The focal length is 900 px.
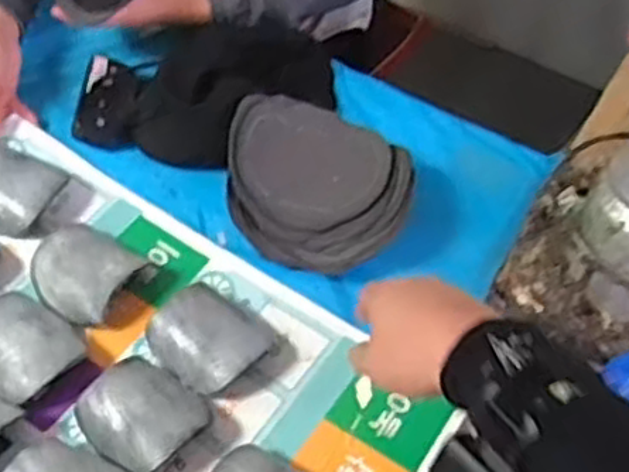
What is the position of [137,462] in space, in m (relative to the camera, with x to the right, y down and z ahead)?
(-0.134, 0.172, 0.675)

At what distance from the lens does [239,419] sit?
0.73 metres

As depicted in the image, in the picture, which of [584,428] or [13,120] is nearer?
[584,428]

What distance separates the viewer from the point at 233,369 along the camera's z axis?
733mm

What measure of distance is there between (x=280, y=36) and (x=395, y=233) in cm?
28.0

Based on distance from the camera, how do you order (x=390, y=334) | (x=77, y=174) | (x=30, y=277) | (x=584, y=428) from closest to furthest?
(x=584, y=428) → (x=390, y=334) → (x=30, y=277) → (x=77, y=174)

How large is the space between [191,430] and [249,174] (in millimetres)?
243

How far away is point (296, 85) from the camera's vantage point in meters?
0.93

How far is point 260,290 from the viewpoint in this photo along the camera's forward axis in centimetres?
80.5

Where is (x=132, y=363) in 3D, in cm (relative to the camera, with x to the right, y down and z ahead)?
(-14.7, 10.3, 71.7)

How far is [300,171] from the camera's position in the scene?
82.1cm

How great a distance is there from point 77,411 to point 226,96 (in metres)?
0.33

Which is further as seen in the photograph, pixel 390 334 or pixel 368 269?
pixel 368 269

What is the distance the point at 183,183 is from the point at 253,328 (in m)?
0.18

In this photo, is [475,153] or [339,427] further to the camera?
[475,153]

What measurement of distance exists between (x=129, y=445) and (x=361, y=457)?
0.18m

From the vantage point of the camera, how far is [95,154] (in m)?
0.89

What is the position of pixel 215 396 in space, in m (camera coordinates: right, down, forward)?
(-0.082, 0.133, 0.739)

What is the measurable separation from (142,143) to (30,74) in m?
0.20

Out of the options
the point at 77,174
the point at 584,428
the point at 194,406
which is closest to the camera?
the point at 584,428

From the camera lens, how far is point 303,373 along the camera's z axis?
2.493ft

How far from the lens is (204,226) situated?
853 mm

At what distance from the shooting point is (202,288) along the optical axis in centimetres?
77.7
